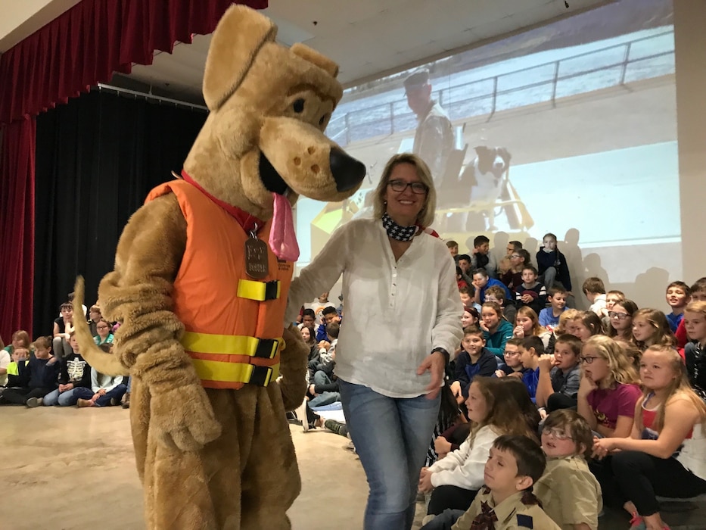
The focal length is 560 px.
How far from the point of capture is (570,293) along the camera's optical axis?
18.1 ft

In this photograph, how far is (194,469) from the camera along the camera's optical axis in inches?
47.3

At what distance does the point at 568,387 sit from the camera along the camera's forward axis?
3.00m

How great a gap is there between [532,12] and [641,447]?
4915mm

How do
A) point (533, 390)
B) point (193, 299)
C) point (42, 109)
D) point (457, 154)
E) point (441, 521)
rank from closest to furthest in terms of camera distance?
point (193, 299), point (441, 521), point (533, 390), point (42, 109), point (457, 154)

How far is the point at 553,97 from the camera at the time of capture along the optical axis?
5.98 m

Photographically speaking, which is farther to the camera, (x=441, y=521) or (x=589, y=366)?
(x=589, y=366)

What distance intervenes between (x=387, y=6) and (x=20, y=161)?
460 centimetres

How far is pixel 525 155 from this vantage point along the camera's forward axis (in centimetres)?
620

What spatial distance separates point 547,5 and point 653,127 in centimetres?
163

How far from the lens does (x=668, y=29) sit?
16.9ft

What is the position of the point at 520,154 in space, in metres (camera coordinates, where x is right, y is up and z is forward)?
(1.86, 1.23, 6.25)

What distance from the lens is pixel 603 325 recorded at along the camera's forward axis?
401 centimetres

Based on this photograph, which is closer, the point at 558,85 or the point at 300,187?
the point at 300,187

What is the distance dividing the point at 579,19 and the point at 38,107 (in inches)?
217

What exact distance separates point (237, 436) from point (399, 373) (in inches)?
17.9

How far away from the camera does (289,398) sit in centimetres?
158

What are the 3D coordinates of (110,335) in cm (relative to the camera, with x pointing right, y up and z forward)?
(-243, -70, 564)

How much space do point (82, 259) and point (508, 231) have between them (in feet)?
18.6

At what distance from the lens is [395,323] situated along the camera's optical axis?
1551mm

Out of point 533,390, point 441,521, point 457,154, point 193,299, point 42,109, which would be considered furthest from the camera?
point 457,154

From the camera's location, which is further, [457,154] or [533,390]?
[457,154]

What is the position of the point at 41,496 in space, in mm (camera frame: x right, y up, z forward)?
(-1516, -1124, 2738)
